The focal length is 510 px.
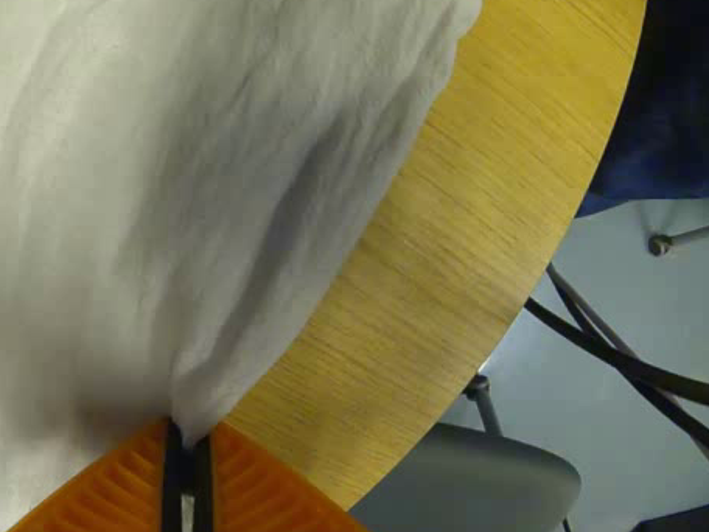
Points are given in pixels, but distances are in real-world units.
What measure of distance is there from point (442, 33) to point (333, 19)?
0.111ft

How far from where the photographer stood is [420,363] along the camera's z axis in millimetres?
157

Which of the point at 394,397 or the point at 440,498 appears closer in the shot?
the point at 394,397

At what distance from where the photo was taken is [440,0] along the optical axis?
12.8cm

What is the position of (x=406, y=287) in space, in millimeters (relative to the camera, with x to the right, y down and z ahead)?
(16, 7, 149)

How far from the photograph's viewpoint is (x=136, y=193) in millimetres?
118

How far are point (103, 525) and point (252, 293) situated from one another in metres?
0.079

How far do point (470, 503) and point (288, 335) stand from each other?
0.416 metres

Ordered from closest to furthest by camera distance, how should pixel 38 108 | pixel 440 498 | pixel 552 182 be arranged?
pixel 38 108 → pixel 552 182 → pixel 440 498

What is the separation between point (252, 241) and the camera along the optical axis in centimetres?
13.1

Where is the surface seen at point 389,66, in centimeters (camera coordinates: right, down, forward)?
(1.3, -6.1, 12.8)

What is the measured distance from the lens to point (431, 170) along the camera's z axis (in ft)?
0.468

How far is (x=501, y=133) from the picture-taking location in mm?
147

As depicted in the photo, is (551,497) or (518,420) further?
(518,420)

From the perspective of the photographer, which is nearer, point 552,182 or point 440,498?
point 552,182

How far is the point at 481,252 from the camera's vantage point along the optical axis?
15.5 centimetres

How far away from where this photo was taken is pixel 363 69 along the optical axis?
12.6 centimetres

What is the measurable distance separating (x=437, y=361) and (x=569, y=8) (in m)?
0.147

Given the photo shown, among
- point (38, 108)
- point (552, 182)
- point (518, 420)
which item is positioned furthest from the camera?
point (518, 420)

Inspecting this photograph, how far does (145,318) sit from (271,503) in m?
0.066

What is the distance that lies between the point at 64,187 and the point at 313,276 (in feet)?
0.243

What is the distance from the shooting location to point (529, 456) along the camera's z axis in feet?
1.561

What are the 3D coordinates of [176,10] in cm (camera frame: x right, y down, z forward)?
(-4.3, -7.7, 10.9)
